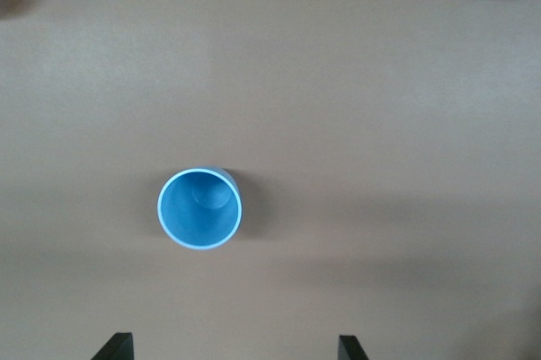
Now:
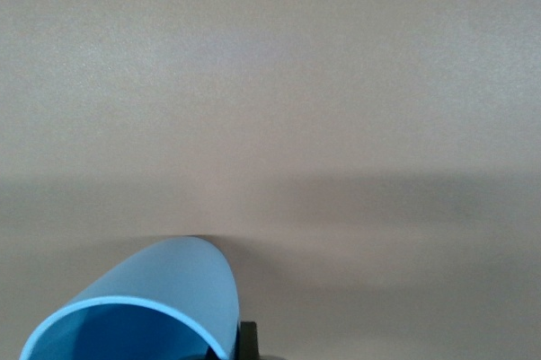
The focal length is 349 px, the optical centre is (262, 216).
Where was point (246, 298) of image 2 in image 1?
[244, 211]
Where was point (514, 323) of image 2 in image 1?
[382, 229]
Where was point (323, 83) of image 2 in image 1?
[287, 102]
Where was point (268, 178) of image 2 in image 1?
[258, 147]
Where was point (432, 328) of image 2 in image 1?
[341, 231]
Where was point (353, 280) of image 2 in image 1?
[300, 203]
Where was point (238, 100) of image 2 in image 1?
[245, 108]
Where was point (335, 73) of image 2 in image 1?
[293, 97]
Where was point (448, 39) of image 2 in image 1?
[346, 84]
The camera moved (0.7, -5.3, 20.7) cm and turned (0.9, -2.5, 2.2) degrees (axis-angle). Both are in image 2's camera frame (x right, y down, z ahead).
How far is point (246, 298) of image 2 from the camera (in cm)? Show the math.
In image 1: (244, 211)
Lens distortion: small
With the camera's turn undone = (244, 211) rotated by (-0.9, 2.5, -2.2) degrees = (259, 217)
Parallax in y = 217 − 298 = -81 px
Pixels from centre = 217 − 216 = 1 px
Depth = (focal length × move down − pixels from centre × move ahead) / parallax = (349 × (-5.3) − 1 × 20.7) / (-81) = (-1849.7 − 20.7) / (-81) = -1870.4 / (-81) = 23.1 cm
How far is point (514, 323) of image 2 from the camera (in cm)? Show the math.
In image 1: (382, 229)
Lens distortion: small
With the camera's turn undone = (382, 229) rotated by (-0.9, 2.5, -2.2) degrees = (400, 230)
Parallax in x = 400 − 514 = -114 px
Pixels from centre = 400 − 262 = 138 px
Depth = (focal length × move right − pixels from centre × move ahead) / parallax = (349 × 0.7 − 138 × 20.7) / (-114) = (244.3 − 2856.6) / (-114) = -2612.3 / (-114) = 22.9 cm
